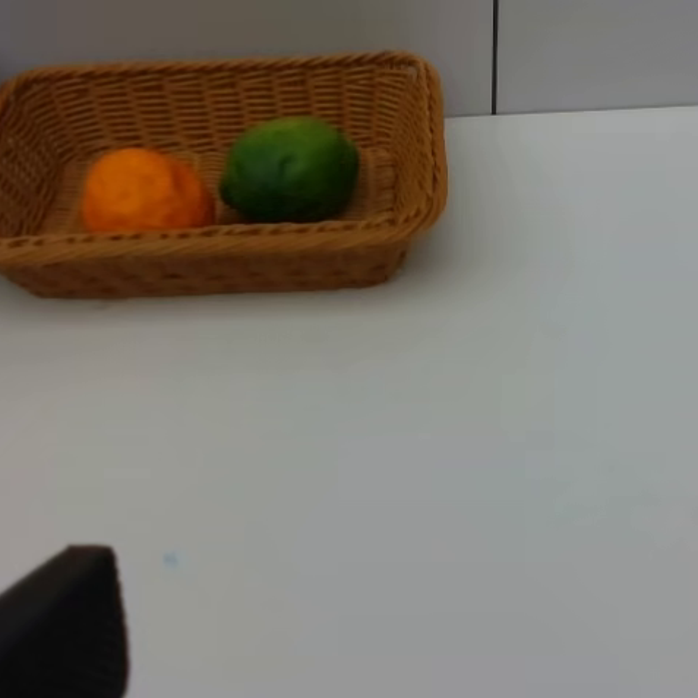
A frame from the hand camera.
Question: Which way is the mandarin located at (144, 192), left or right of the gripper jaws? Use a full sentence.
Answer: Relative to my fingers, the mandarin located at (144, 192) is on my left.

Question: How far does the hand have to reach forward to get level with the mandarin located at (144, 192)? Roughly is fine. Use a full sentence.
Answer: Along the gripper's pointing direction, the mandarin located at (144, 192) lies ahead of the fingertips by 0.41 meters.

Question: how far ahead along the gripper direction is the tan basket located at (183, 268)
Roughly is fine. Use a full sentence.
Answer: In the gripper's forward direction, the gap from the tips to the tan basket located at (183, 268) measures 0.40 meters.

